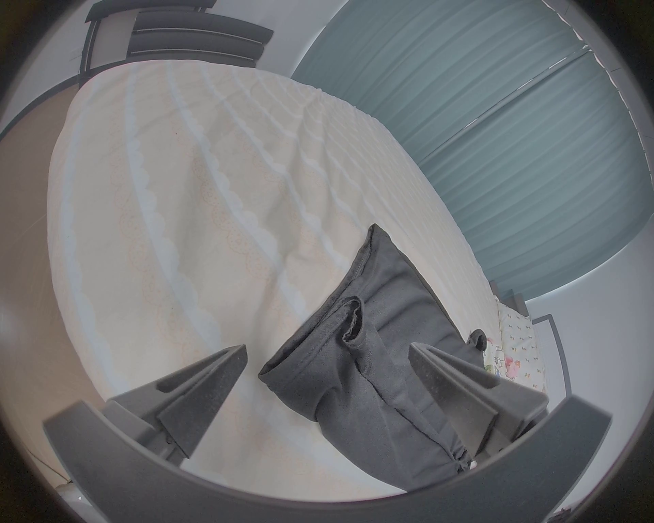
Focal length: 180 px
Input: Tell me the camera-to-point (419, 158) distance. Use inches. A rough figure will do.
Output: It's 49 inches away.
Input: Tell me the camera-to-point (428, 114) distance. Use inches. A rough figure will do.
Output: It's 40 inches away.
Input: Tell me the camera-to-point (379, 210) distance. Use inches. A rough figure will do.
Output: It's 13 inches away.
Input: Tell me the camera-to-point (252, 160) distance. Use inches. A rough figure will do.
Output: It's 7 inches away.
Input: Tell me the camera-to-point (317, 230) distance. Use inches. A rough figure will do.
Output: It's 8 inches away.
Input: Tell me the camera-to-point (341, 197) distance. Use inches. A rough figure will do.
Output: It's 10 inches away.
